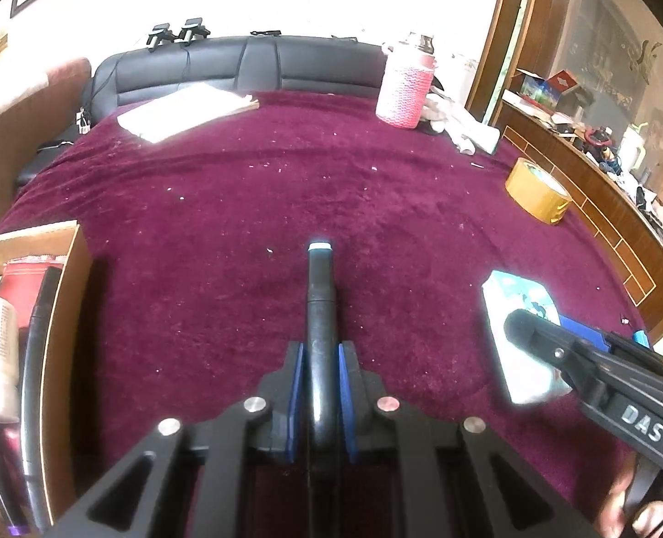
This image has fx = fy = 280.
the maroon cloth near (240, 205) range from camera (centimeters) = 22
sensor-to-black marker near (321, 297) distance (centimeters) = 13
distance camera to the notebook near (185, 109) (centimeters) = 34
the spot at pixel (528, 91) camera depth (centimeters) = 80
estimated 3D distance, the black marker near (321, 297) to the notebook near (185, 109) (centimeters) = 40
